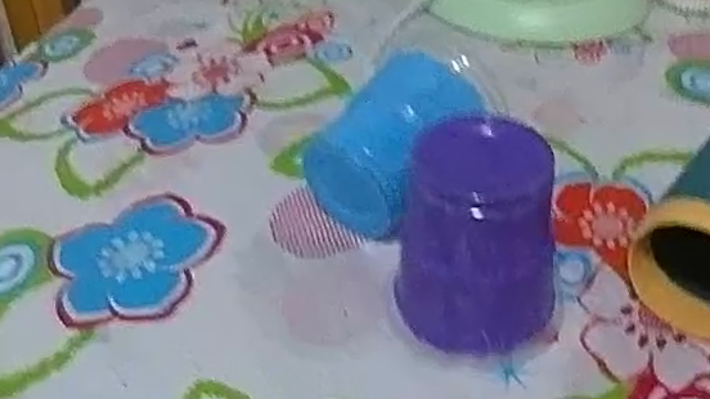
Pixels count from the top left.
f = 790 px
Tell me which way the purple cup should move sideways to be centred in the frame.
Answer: left
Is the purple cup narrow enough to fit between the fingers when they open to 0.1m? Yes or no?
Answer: yes
